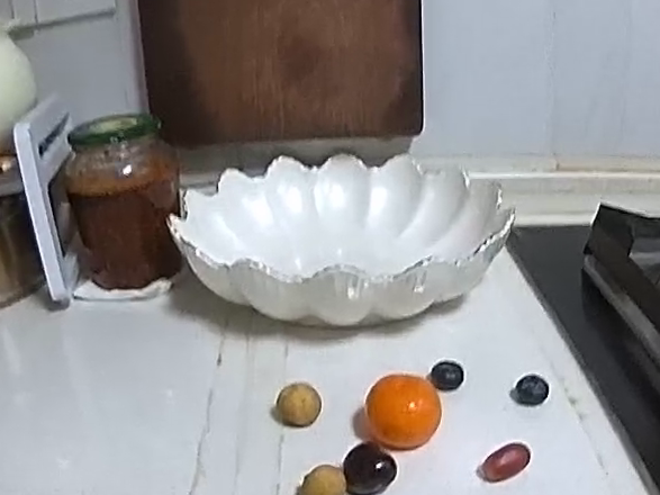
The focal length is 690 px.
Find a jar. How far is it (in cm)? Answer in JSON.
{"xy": [123, 201], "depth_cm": 56.6}
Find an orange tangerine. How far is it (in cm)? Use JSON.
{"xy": [404, 410], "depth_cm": 38.6}
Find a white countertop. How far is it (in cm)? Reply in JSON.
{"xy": [8, 441], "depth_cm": 44.0}
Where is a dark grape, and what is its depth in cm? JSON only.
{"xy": [370, 466], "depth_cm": 36.2}
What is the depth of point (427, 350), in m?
0.49
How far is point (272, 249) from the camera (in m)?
0.64
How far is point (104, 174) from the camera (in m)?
0.56
